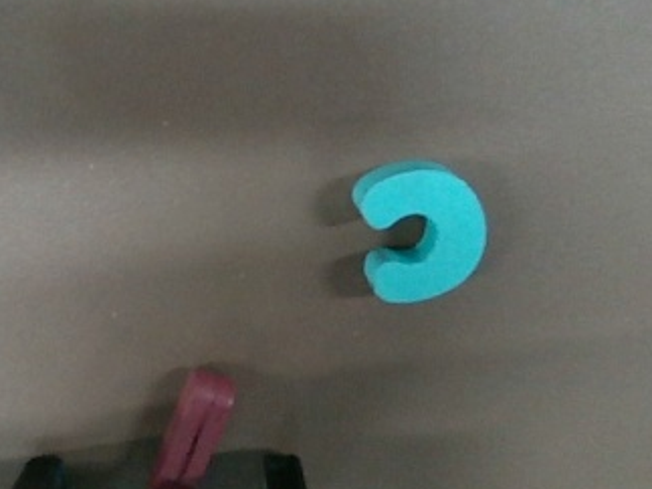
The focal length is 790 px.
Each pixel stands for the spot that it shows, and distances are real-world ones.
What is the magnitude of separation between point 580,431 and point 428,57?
0.277ft

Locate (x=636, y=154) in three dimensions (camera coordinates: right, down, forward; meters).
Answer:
(0.056, -0.017, 0.150)

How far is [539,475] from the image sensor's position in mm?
172

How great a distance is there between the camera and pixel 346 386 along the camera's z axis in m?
0.156

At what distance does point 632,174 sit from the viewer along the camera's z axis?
15.1 centimetres

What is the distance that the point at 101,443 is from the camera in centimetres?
15.0

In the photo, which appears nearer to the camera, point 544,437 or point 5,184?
point 5,184

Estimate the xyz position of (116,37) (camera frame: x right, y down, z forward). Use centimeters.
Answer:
(-3.5, -3.4, 12.4)

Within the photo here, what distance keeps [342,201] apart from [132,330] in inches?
1.78

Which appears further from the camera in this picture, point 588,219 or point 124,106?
point 588,219

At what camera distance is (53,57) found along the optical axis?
0.123 meters

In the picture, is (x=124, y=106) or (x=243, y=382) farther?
(x=243, y=382)

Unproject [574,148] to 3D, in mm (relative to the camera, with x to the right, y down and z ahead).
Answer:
(44, -17, 147)

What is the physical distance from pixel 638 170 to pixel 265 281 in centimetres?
7.1

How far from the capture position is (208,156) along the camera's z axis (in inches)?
5.28

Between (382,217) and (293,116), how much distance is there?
0.023 meters

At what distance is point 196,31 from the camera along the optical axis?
0.126 meters

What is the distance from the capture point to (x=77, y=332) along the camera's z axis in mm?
141

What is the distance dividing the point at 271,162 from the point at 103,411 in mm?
58

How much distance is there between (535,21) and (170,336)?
0.279ft

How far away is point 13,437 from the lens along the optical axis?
145 millimetres
